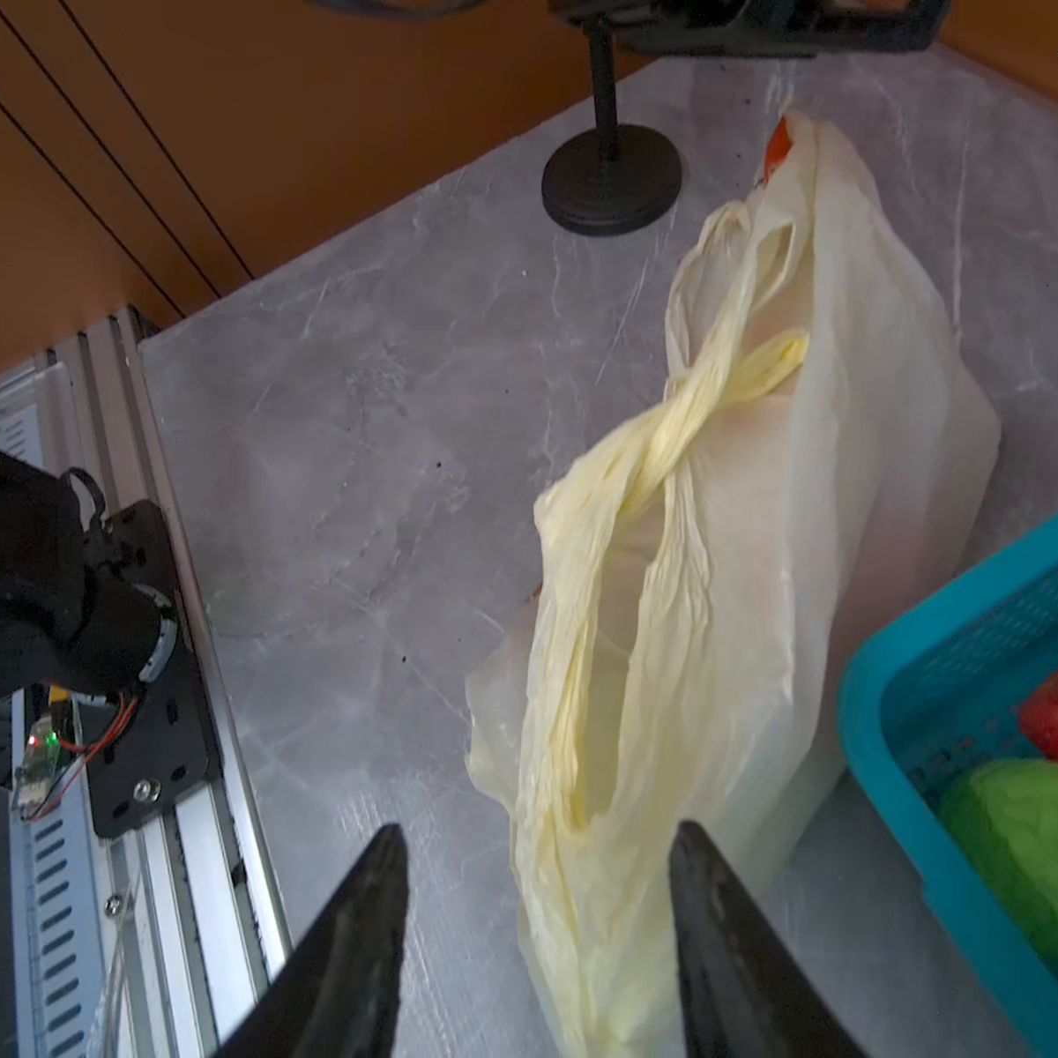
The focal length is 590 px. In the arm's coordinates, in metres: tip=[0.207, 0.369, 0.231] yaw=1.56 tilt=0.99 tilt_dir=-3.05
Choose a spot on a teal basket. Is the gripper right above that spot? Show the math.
Teal basket: pixel (1029, 582)
Spot straight below the gripper: (615, 873)
Offset right in the picture ≈ 0.158 m
Offset up in the picture ≈ 0.085 m
Picture right, in the arm's axes = (cos(yaw), sin(yaw)) = (cos(1.56), sin(1.56)) = (0.011, 1.000)
Picture up, in the arm's axes = (-sin(yaw), cos(yaw)) = (-1.000, 0.011)
Move = offset right · picture right + offset up · picture up = 0.158 · (0.011, 1.000) + 0.085 · (-1.000, 0.011) = (-0.083, 0.159) m
Target = tip + move = (0.207, 0.369) + (-0.083, 0.159) = (0.124, 0.528) m
Distance to move = √((-0.083)² + 0.159²) = 0.179 m
Lined up (within 0.02 m)? 0.179 ≥ 0.02, so no
